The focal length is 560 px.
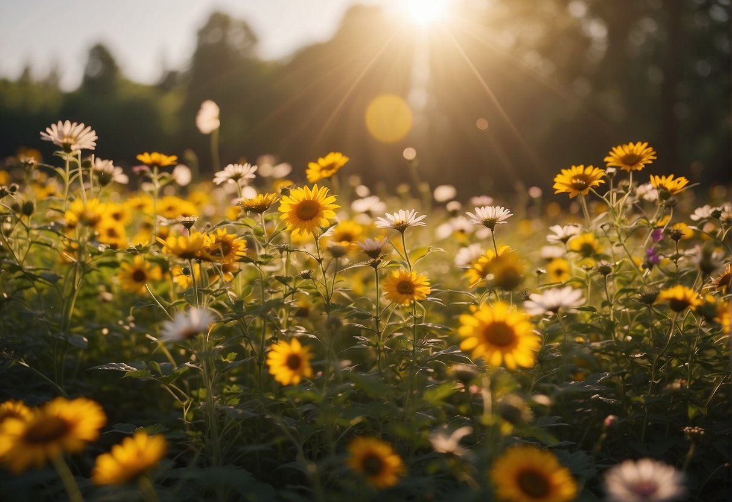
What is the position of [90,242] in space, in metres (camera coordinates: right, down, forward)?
(-1.20, -0.04, 2.45)

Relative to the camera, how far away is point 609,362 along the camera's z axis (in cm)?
243

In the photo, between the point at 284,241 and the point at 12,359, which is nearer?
the point at 12,359

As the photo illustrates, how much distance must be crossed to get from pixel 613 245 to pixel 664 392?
1.22 metres

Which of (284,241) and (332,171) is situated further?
(284,241)

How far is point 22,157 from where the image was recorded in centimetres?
293

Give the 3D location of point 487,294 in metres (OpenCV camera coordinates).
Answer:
(0.46, 0.17, 2.14)

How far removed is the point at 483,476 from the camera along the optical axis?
1277mm

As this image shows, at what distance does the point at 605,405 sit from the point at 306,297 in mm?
1414

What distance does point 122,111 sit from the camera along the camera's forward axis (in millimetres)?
23281

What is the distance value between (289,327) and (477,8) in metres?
16.4

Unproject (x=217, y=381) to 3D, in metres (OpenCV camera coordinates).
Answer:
(-0.61, 0.53, 2.31)

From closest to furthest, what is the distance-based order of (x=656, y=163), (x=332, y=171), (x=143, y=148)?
(x=332, y=171) → (x=656, y=163) → (x=143, y=148)

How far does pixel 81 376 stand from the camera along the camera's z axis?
2838mm

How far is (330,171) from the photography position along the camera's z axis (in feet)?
8.45

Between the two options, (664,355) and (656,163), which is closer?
(664,355)

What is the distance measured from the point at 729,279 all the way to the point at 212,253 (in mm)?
1949

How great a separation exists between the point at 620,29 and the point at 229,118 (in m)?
16.4

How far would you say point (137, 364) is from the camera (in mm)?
2002

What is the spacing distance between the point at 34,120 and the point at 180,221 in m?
21.0

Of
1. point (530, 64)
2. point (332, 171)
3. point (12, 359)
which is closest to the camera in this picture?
point (12, 359)

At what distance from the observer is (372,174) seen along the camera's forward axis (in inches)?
728

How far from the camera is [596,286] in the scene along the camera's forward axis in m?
3.66
